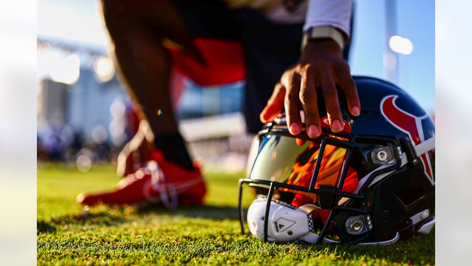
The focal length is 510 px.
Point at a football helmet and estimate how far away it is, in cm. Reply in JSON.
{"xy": [346, 174], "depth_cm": 71.3}
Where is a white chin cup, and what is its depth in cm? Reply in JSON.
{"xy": [277, 222], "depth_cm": 69.7}
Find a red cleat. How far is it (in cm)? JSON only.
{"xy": [154, 186], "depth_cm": 112.5}
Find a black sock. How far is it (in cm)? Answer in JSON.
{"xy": [174, 149], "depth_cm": 113.3}
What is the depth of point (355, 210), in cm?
68.6
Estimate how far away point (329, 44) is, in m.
0.781
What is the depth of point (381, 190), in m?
0.708
